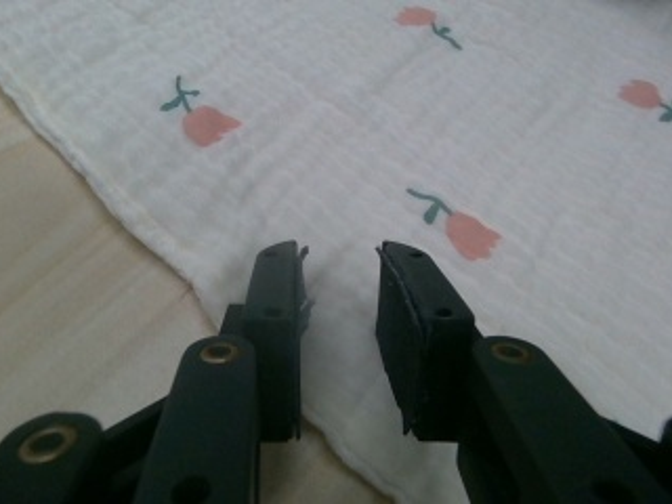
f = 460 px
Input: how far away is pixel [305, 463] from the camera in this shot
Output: 3.5 inches.
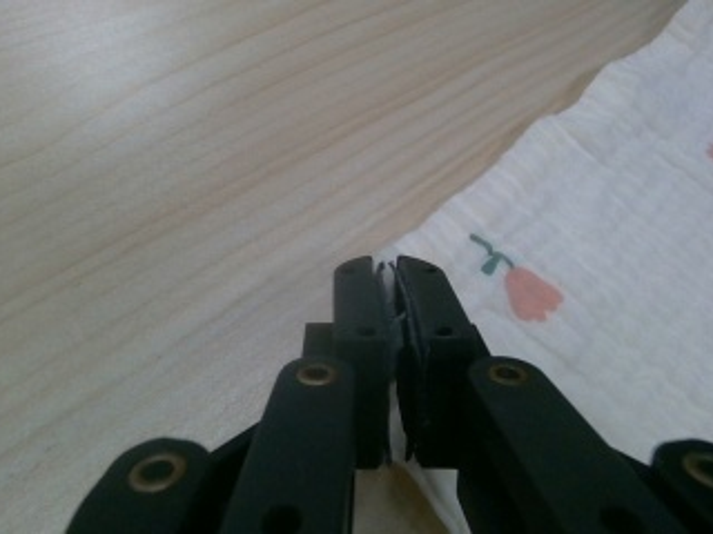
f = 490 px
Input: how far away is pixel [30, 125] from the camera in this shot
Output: 4.9 inches.
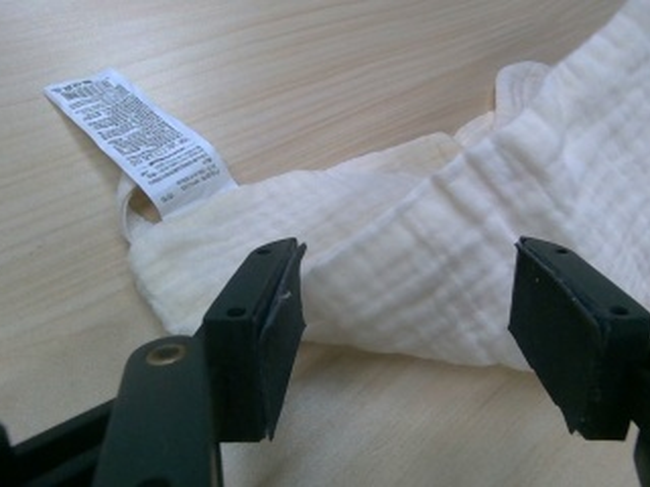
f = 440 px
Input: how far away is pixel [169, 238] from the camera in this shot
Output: 6.1 inches.
